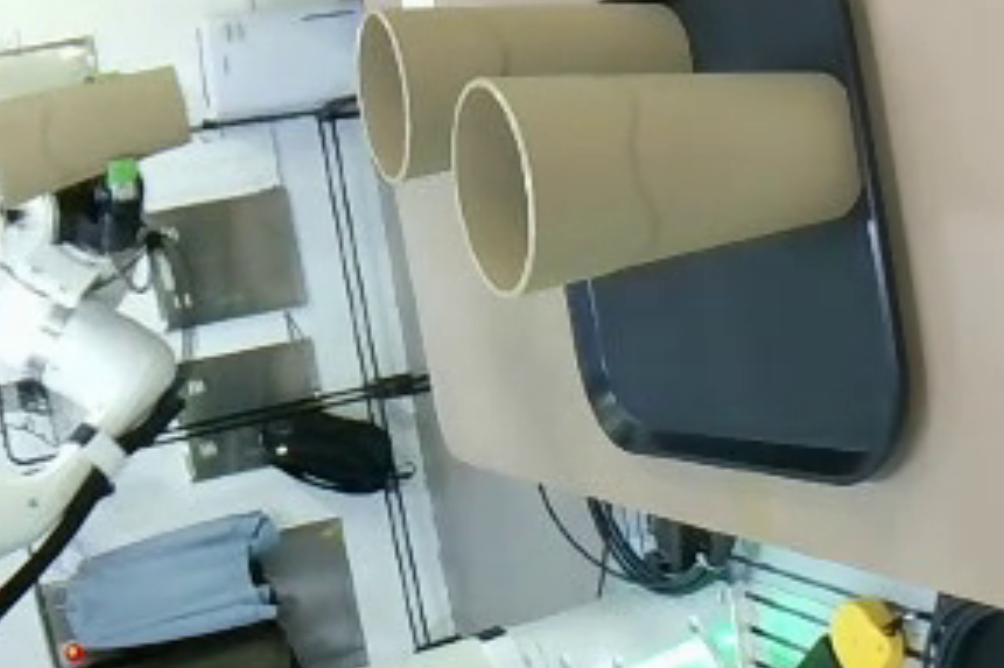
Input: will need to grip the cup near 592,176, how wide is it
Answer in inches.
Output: I'd put it at 2.8 in.
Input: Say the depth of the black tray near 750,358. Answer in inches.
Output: The black tray near 750,358 sits about 25.5 in away.
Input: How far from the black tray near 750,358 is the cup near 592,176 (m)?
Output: roughly 0.214 m
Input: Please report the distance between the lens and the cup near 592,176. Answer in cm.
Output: It's 45.8 cm away.
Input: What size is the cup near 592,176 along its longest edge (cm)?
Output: Best guess, 16.8 cm.
